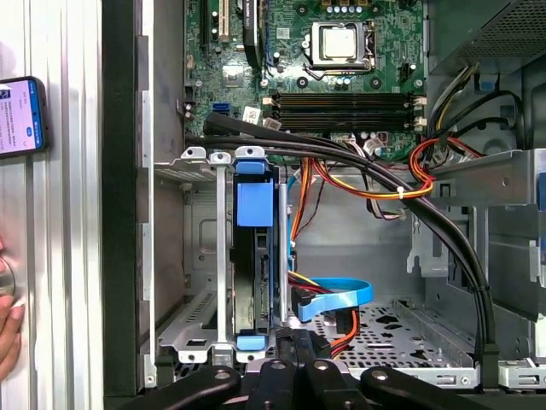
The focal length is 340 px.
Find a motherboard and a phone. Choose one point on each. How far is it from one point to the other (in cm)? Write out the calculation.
Motherboard: pixel (333, 68), depth ≈ 34.0 cm
Phone: pixel (23, 130), depth ≈ 34.6 cm
Gap across the image ≈ 32.6 cm
Depth gap = 34.6 - 34.0 = 0.6 cm
Straight-line distance = sqrt(gap across the image^2 + depth gap^2) = sqrt(32.6^2 + 0.6^2) = 32.6 cm
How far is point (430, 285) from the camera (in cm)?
33.2
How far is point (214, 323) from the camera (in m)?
0.25
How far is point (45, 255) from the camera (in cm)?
36.2
